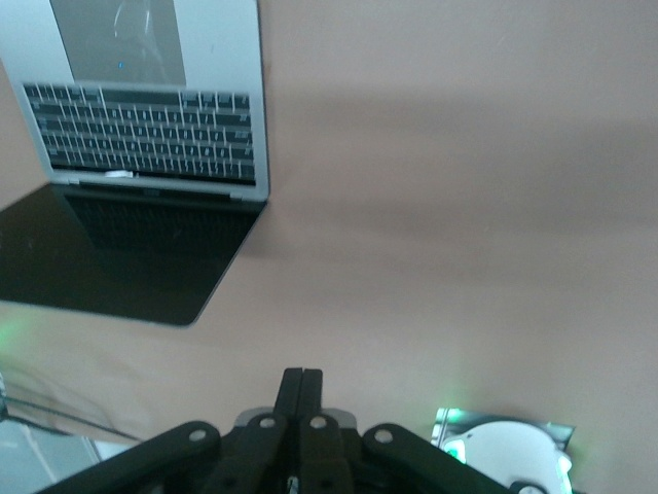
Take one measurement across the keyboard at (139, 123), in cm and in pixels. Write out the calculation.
Physical span ~ 10.2 cm
Opposite edges: (137, 175), (141, 91)
Apparent span = sqrt((141 - 137)**2 + (175 - 91)**2) = 84 px
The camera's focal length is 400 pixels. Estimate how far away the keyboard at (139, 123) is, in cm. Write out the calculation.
Depth = focal length * physical span / apparent span = 400 * 10.2 / 84 = 48.6 cm
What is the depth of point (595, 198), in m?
0.415
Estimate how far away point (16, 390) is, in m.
0.788
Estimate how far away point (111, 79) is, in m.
0.432
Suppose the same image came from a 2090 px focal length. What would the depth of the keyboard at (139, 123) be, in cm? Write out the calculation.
Depth = focal length * physical span / apparent span = 2090 * 10.2 / 84 = 253.8 cm
